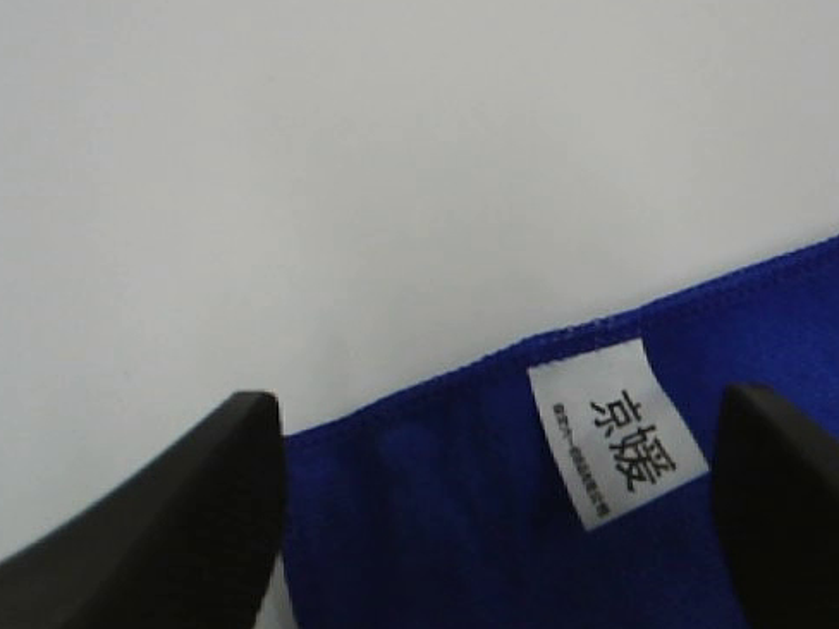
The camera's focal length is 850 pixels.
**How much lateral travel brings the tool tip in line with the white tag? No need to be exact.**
Right: 24 mm.

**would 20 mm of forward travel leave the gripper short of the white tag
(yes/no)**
Yes.

